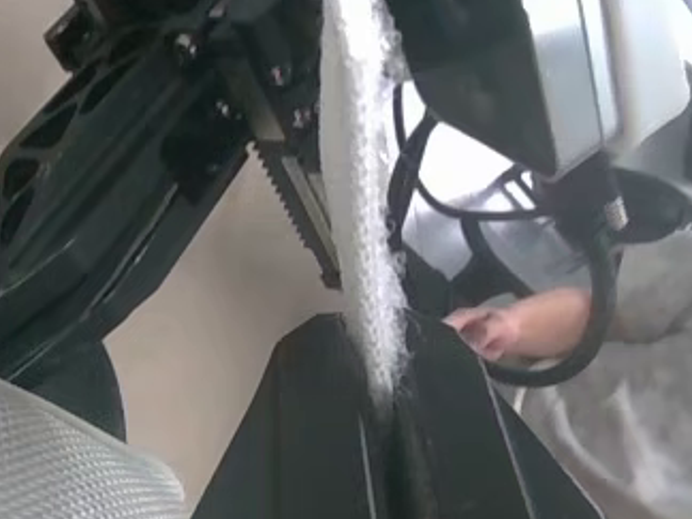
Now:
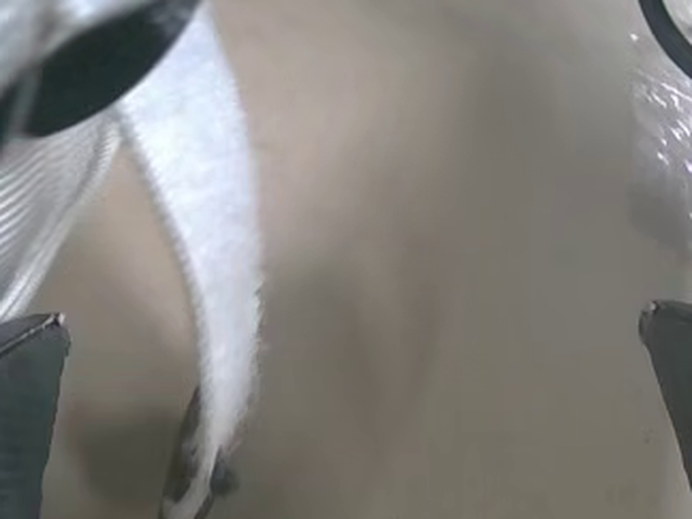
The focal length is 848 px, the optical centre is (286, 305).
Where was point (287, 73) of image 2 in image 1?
[165, 367]
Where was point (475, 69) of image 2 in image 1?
[273, 310]
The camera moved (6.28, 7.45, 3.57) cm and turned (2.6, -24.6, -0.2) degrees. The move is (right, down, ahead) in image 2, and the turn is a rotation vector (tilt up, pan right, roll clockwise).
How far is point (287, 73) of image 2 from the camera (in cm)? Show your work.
In image 1: (165, 367)
Lens distortion: small
With the camera's turn undone = (165, 367) rotated by (-2.6, 24.6, 0.2) degrees = (537, 409)
Disparity in y = 409 - 73 = 336 px
Pixels from centre = 409 - 305 = 104 px
Depth = (focal length * move down - pixels from centre * move ahead) / disparity = (848 * 7.45 - 104 * 3.57) / 336 = (6317.6 - 371.28) / 336 = 5946.32 / 336 = 17.7 cm
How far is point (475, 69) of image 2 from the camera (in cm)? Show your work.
In image 1: (273, 310)
Lens distortion: small
With the camera's turn undone = (273, 310) rotated by (-2.6, 24.6, 0.2) degrees = (659, 352)
Disparity in y = 352 - 69 = 283 px
Pixels from centre = 352 - 305 = 47 px
Depth = (focal length * move down - pixels from centre * move ahead) / disparity = (848 * 7.45 - 47 * 3.57) / 283 = (6317.6 - 167.79) / 283 = 6149.81 / 283 = 21.7 cm
